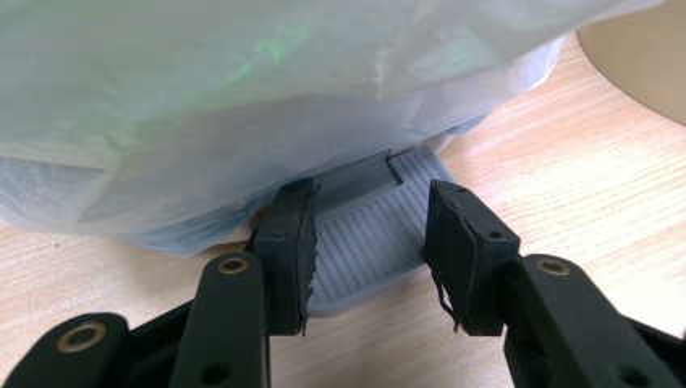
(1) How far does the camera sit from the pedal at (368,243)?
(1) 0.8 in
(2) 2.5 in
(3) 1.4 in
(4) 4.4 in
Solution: (4) 4.4 in
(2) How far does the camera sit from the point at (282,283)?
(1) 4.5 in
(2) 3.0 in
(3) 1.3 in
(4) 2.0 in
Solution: (2) 3.0 in
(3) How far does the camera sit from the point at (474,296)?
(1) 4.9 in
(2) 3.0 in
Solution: (2) 3.0 in
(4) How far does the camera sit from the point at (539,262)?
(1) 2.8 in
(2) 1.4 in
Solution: (1) 2.8 in
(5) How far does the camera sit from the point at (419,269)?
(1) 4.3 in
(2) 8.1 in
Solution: (1) 4.3 in
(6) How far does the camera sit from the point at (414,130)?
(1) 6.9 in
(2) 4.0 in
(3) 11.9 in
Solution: (2) 4.0 in
